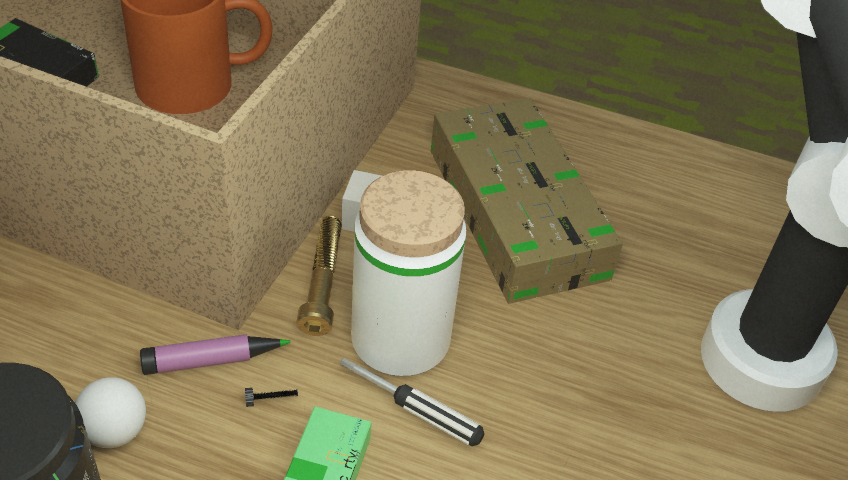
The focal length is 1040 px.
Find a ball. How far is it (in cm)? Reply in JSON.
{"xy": [111, 411], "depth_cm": 61.7}
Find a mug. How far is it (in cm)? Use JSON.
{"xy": [186, 50], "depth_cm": 81.5}
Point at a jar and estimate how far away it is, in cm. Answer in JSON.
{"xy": [406, 271], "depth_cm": 61.5}
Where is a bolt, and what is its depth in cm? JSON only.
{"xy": [259, 396], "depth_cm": 67.0}
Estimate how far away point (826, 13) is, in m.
0.498
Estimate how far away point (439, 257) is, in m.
0.617
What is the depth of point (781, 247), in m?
0.637
